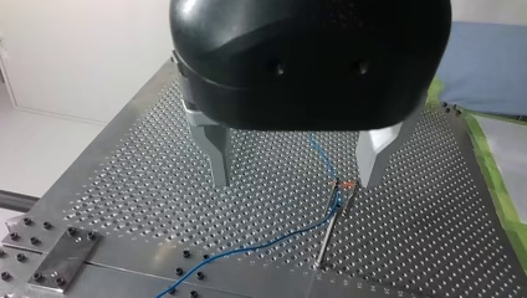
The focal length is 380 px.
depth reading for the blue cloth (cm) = 118.9
